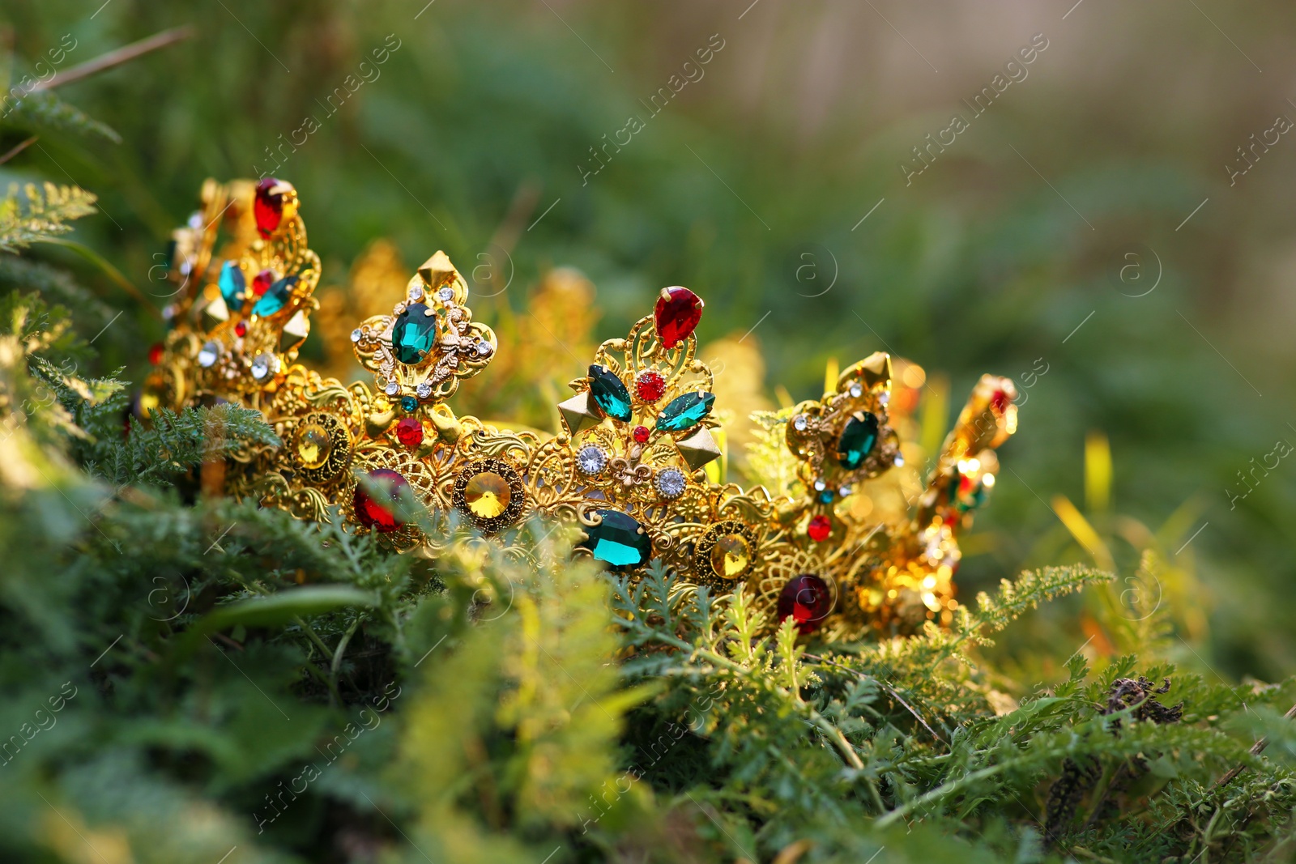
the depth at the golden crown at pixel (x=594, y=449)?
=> 7.2 inches
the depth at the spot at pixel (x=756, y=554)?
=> 7.4 inches
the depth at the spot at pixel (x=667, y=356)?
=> 7.2 inches
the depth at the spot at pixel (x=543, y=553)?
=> 6.2 inches
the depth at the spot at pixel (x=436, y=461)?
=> 7.2 inches
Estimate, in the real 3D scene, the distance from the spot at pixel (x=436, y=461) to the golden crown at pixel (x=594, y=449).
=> 1.2 inches
